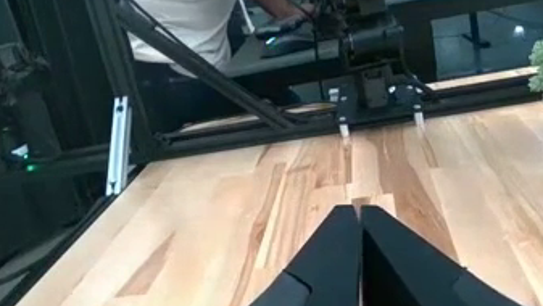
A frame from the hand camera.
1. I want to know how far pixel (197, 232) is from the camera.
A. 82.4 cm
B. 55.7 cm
B.
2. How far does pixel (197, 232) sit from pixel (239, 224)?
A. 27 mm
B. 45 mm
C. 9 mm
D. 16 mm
B.
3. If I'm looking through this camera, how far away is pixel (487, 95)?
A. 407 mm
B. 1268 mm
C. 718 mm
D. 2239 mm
C.
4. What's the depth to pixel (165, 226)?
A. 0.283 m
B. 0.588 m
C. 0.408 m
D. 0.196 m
B.
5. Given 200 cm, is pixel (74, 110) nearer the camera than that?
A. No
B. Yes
A.
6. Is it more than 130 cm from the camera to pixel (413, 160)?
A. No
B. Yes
A.
